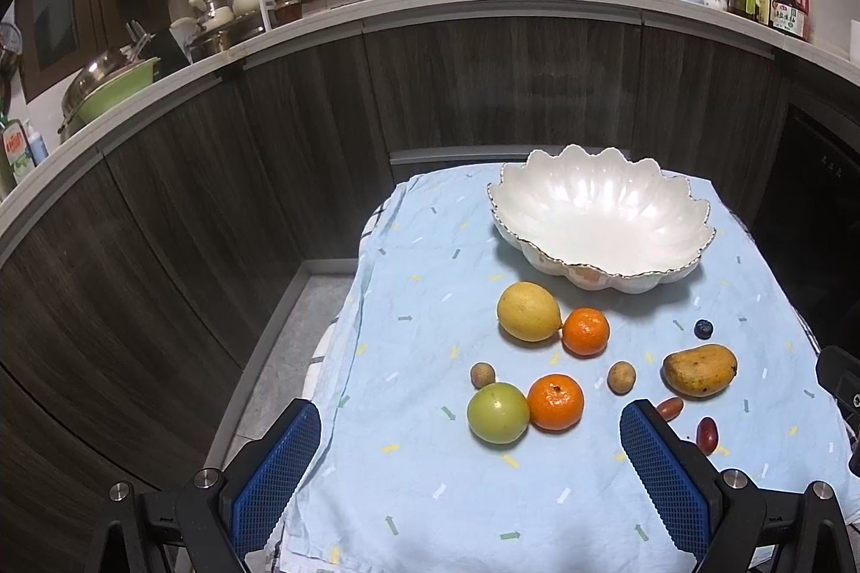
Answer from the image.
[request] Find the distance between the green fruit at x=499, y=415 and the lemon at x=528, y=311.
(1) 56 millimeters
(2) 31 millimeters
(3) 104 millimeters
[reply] 3
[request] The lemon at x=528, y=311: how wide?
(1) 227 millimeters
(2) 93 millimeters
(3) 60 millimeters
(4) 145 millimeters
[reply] 3
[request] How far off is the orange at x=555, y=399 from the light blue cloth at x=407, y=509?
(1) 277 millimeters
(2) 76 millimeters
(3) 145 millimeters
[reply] 3
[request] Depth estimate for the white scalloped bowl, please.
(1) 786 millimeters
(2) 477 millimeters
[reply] 2
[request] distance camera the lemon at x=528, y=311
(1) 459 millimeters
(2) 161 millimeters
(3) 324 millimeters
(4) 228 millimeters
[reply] 3
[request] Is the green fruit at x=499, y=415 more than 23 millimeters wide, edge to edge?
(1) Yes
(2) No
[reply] 1
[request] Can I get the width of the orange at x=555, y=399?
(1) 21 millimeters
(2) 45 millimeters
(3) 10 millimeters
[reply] 2
